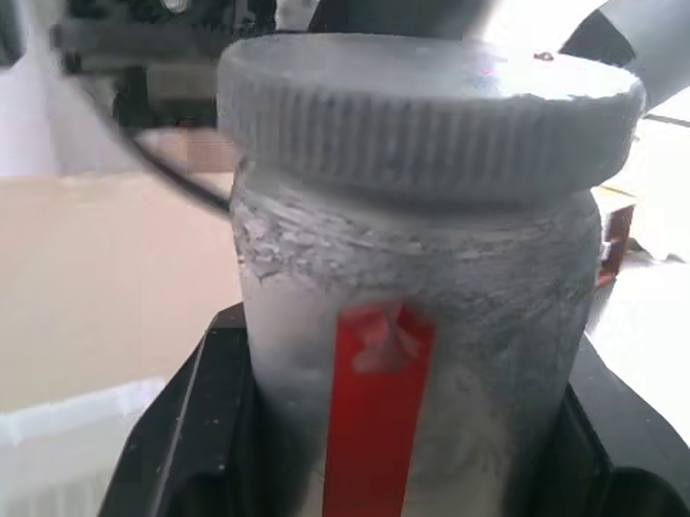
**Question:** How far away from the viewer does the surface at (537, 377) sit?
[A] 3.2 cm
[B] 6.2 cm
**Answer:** [B] 6.2 cm

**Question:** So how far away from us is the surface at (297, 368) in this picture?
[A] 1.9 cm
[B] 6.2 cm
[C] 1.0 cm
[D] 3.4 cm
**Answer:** [B] 6.2 cm

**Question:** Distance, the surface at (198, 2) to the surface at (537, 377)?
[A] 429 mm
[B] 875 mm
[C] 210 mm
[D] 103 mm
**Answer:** [D] 103 mm

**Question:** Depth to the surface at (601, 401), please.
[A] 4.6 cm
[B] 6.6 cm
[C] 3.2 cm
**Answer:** [B] 6.6 cm

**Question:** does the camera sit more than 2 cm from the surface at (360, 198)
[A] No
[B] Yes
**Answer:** [B] Yes

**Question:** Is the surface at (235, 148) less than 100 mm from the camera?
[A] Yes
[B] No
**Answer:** [A] Yes

